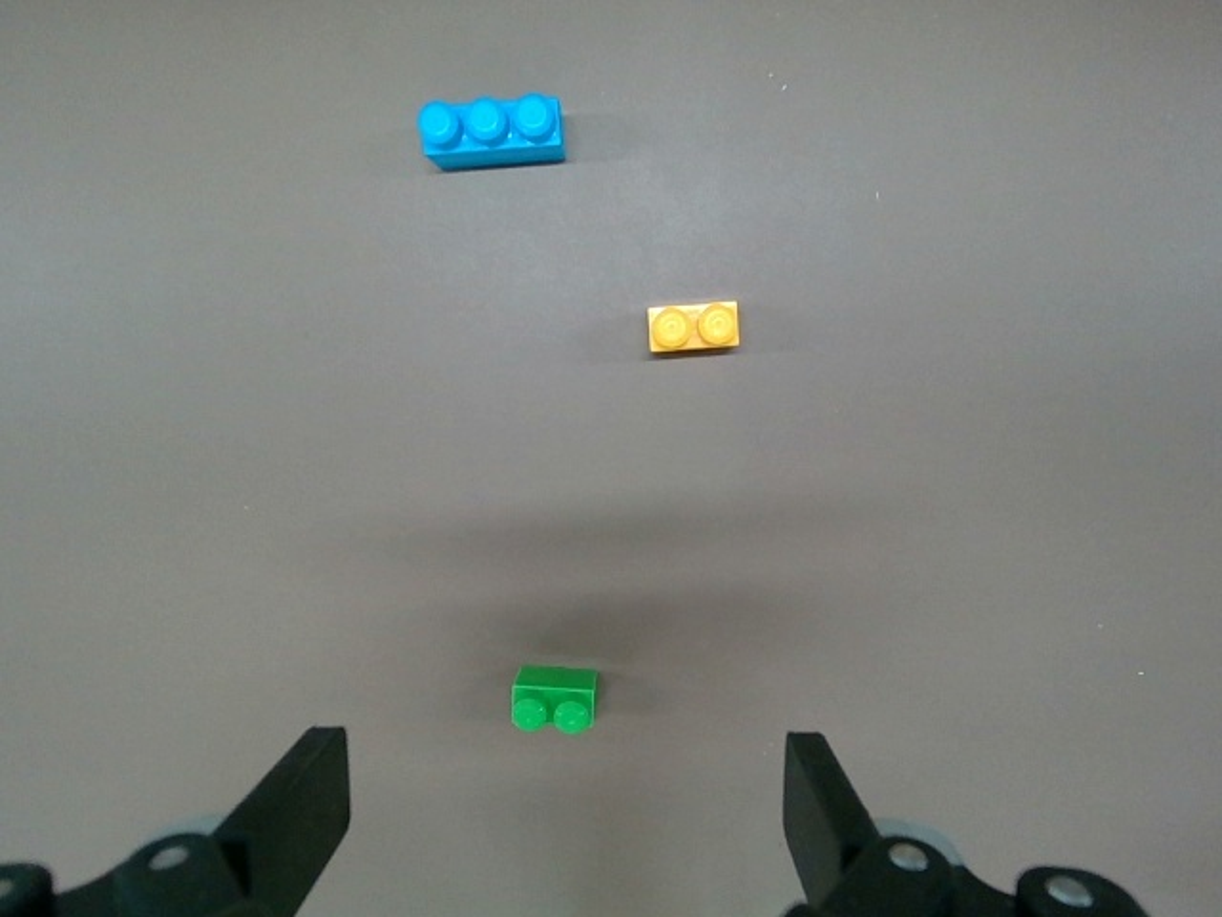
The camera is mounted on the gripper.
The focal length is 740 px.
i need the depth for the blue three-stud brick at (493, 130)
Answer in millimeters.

Approx. 490 mm.

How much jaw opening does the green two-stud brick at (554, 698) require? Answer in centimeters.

Approx. 4.6 cm.

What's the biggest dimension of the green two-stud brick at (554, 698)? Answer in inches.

Approx. 2.6 in.

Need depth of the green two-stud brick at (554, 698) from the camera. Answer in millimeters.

Approx. 570 mm.

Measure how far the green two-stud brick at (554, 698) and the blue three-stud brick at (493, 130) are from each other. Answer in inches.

Approx. 16.2 in.

